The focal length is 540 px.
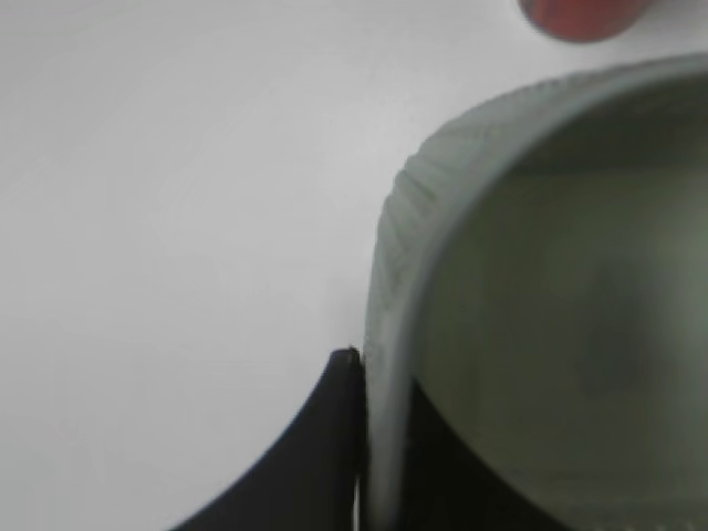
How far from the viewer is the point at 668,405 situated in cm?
17.5

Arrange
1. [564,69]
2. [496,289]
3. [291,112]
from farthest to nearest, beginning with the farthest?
[291,112], [564,69], [496,289]

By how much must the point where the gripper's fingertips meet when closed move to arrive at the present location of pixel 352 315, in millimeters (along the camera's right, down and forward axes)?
(-4, -3, 125)

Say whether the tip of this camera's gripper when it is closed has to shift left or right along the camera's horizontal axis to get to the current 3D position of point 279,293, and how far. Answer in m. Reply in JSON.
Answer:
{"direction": "left", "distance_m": 0.038}

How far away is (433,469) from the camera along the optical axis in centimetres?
7.4

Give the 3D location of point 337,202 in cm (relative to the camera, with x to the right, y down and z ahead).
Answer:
(-0.9, -2.1, 24.5)

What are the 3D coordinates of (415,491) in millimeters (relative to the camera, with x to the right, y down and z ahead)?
(7, 31, 69)

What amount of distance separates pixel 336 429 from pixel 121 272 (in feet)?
0.712

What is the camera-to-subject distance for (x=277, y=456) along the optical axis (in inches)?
3.07

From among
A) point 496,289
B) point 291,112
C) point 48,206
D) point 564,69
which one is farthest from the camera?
point 48,206

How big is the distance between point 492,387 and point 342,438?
0.096 m

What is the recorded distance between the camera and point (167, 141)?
26.2cm

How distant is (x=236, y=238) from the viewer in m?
0.256

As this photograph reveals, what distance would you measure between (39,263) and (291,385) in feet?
0.476

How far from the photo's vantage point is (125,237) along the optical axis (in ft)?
0.880

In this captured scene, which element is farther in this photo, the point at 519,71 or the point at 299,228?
the point at 299,228

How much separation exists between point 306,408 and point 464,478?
3.0 centimetres

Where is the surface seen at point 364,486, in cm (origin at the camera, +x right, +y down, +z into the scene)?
(0.1, 4.1, 9.6)

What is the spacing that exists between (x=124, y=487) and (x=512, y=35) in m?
0.278

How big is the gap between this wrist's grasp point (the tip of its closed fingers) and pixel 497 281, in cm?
7.0

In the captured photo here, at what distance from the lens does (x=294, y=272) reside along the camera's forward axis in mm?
250

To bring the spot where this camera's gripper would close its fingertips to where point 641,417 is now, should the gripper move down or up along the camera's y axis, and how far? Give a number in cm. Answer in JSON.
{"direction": "down", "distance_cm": 2.1}

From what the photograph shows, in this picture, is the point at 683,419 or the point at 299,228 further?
the point at 299,228

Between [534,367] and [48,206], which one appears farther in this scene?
[48,206]

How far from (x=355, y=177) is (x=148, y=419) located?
0.157 meters

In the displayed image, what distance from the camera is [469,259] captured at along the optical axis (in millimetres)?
170

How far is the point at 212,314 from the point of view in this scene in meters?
0.260
